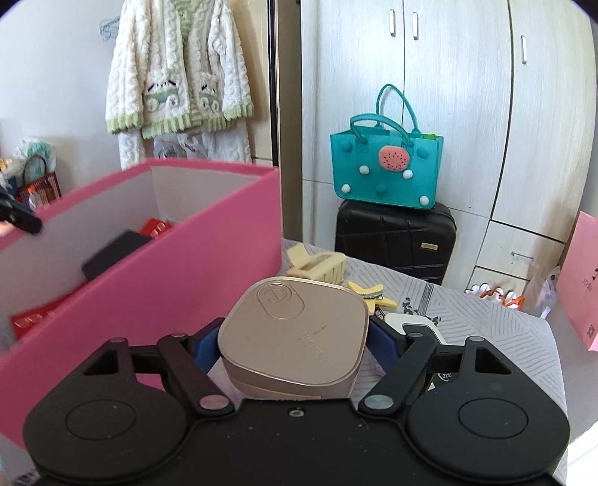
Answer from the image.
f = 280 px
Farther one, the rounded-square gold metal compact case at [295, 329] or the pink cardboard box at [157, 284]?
pink cardboard box
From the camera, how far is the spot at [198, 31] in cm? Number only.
73.1
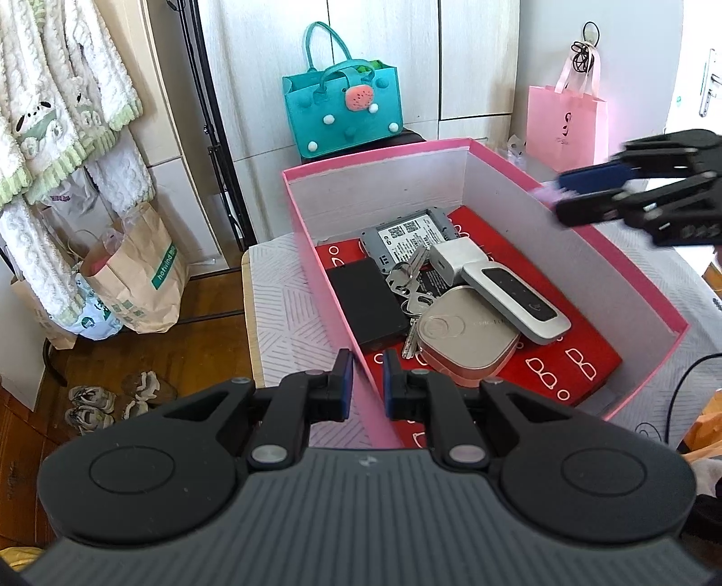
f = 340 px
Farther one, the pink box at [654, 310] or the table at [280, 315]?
table
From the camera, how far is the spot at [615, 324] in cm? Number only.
21.5
